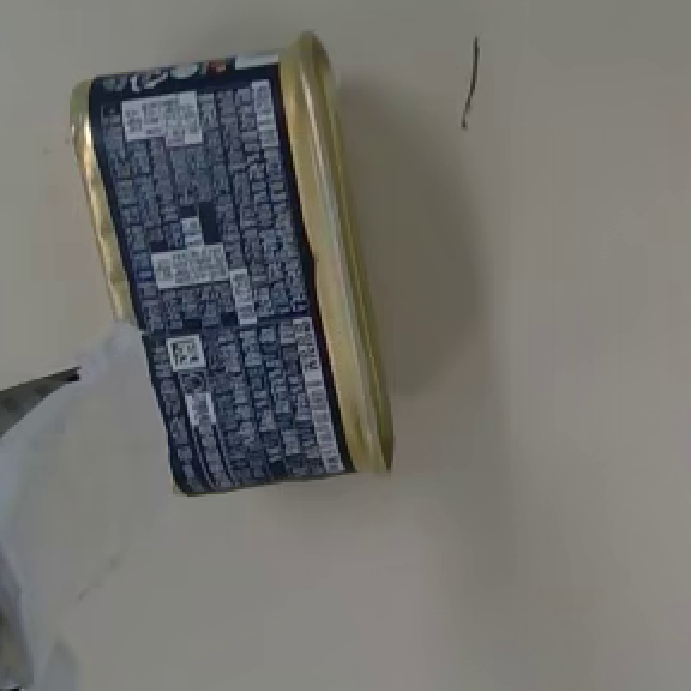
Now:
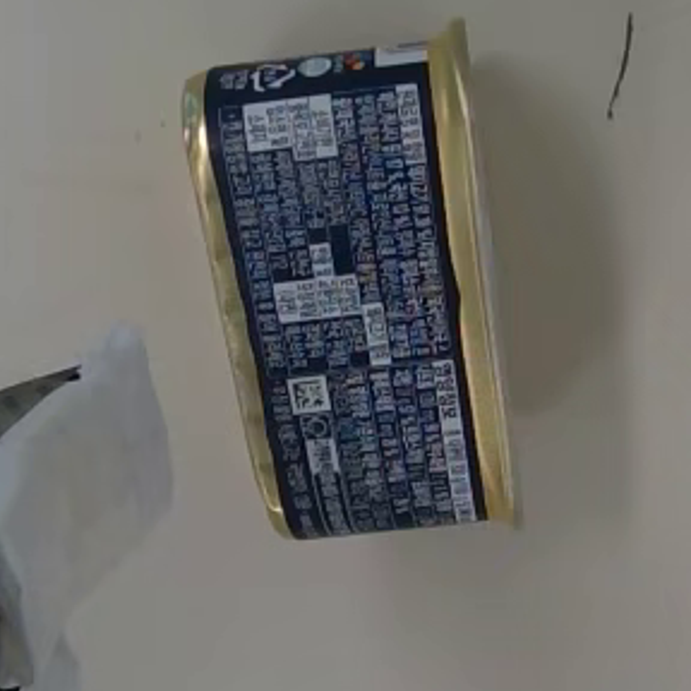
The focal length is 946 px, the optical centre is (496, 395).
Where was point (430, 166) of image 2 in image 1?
[282, 149]
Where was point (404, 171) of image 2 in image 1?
[260, 153]
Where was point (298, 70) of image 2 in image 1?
[170, 74]
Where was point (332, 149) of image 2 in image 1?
[198, 137]
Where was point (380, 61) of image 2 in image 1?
[239, 65]
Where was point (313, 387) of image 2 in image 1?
[189, 346]
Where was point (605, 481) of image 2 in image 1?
[483, 459]
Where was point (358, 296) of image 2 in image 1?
[225, 263]
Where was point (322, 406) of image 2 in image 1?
[198, 363]
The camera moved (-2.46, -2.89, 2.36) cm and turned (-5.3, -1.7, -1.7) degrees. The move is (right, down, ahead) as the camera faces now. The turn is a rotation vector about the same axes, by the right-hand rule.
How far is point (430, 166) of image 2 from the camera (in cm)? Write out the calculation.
Match in image 1: (282, 149)
Lens distortion: small
With the camera's turn undone = (282, 149) rotated by (5.3, 1.7, 1.7) degrees = (314, 49)
Parallax in y = 49 - 166 = -117 px
Pixels from centre = 49 - 395 = -346 px
Depth = (focal length * move down - pixels from centre * move ahead) / parallax = (946 * (-2.89) - (-346) * 2.36) / (-117) = (-2733.94 - (-816.56)) / (-117) = -1917.38 / (-117) = 16.4 cm
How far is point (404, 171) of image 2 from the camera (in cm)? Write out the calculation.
Match in image 1: (260, 153)
Lens distortion: small
With the camera's turn undone = (260, 153) rotated by (5.3, 1.7, 1.7) degrees = (292, 53)
Parallax in y = 53 - 171 = -118 px
Pixels from centre = 53 - 395 = -342 px
Depth = (focal length * move down - pixels from centre * move ahead) / parallax = (946 * (-2.89) - (-342) * 2.36) / (-118) = (-2733.94 - (-807.12)) / (-118) = -1926.82 / (-118) = 16.3 cm
